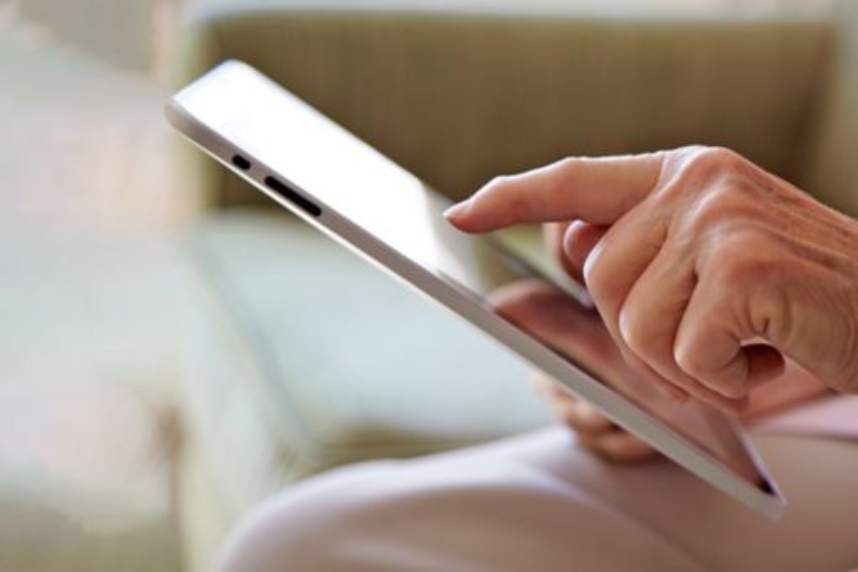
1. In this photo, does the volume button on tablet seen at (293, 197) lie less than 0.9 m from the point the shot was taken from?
yes
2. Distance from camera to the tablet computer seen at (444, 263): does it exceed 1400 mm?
no
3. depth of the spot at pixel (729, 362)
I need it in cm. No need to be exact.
about 62 cm
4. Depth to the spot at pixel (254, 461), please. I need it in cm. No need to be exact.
about 107 cm
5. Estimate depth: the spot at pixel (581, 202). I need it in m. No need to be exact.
about 0.64 m
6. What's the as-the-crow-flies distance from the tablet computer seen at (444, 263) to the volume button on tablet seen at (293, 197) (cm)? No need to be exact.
about 8 cm
